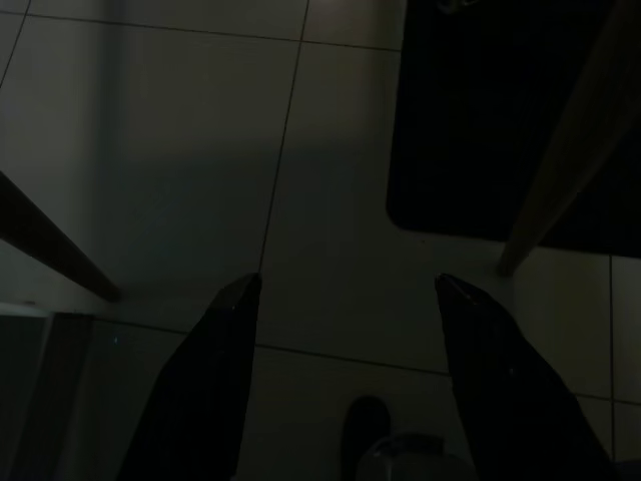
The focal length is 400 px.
I'd like the distance from the camera to the spot at pixel (109,333).
72.0 cm
Checking: how far is the spot at pixel (491,259) from my camera right now?
72.6 cm
How far from the camera would you say the spot at pixel (626,381) is?
66.7 cm
Compare the spot at pixel (98,274) with the spot at pixel (613,54): which one is closer to the camera?
The spot at pixel (613,54)
From where this photo was taken, how far away is the spot at pixel (58,362)?
65.0 cm
Checking: how far is the spot at pixel (130,107) from my camera right now?
83.8 cm
